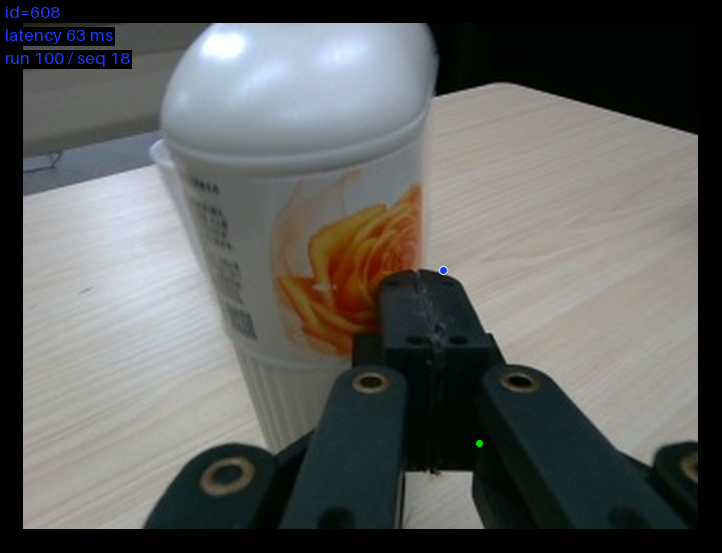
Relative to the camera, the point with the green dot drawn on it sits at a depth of 8 cm.
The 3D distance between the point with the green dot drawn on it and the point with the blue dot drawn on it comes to 25 cm.
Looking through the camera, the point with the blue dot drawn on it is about 32 cm away.
